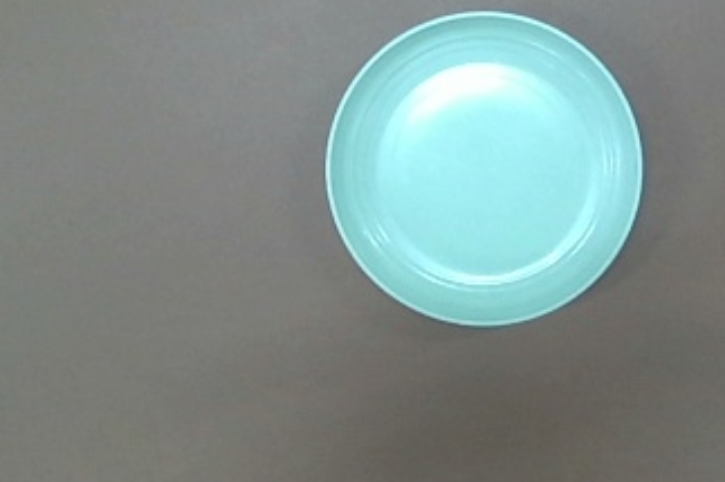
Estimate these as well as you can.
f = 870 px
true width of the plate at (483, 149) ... 7.8 in
